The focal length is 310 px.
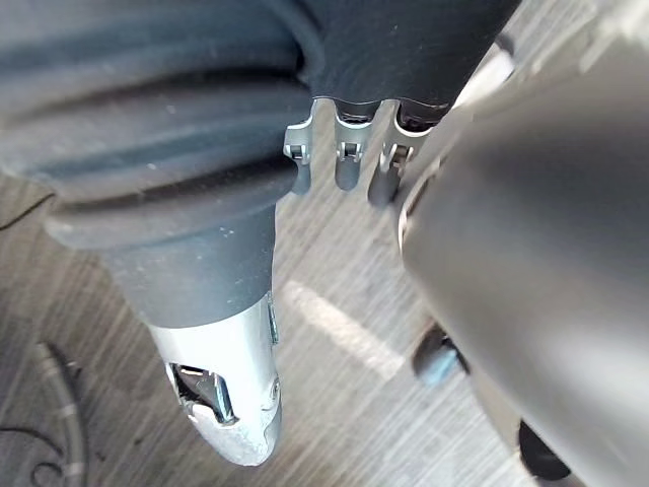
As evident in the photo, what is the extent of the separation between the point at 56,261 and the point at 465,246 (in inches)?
32.43

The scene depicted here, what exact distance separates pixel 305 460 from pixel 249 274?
764mm

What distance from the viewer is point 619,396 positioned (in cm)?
5.5

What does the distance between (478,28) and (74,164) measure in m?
0.087

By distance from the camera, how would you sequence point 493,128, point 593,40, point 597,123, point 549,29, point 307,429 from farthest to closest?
point 307,429 > point 549,29 > point 593,40 > point 493,128 > point 597,123

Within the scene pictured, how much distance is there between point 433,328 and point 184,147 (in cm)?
62.2

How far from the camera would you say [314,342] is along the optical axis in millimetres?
630

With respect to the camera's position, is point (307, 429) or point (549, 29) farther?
point (307, 429)

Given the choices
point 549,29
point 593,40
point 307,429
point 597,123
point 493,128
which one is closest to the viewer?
point 597,123

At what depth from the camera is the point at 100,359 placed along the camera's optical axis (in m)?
0.692

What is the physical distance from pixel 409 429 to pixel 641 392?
0.690m

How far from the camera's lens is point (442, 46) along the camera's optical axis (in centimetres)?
7.4

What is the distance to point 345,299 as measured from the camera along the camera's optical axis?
60.4 cm

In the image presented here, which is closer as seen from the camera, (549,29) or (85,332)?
(549,29)

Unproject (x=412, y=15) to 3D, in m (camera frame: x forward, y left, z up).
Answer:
(0.064, -0.020, 0.051)

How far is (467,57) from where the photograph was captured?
8.1cm

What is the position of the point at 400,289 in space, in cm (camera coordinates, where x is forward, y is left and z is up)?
(58.8, -16.2, -6.4)

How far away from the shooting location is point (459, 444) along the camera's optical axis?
0.633 metres

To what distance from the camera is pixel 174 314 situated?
6.4 centimetres

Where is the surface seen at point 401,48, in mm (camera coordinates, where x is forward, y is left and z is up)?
(73, -20, 49)

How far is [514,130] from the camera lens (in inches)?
3.39

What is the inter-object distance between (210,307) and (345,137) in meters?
0.120
